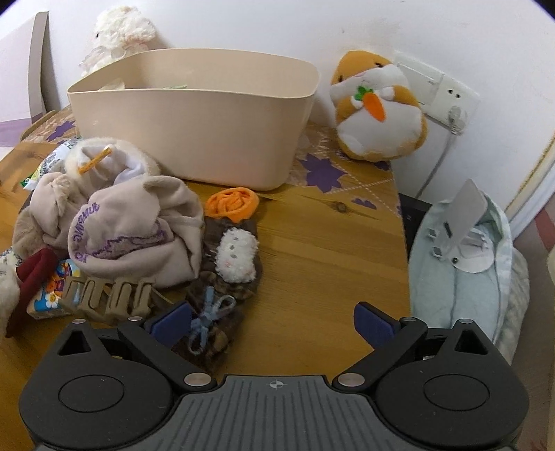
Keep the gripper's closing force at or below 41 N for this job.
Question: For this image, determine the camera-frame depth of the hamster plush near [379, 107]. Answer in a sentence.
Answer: The camera is 29.6 centimetres from the hamster plush near [379, 107].

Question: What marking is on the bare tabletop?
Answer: Dark purple splotches on wood grain

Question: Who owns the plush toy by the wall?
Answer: The photo can't show who owns the plush toy.

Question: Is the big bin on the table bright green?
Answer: No, the big bin on the table is beige.

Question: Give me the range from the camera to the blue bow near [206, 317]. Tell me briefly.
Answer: Around 15.1 centimetres.

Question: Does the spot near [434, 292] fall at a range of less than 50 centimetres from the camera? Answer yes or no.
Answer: Yes.

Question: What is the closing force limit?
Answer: The closing force limit is 41 N.

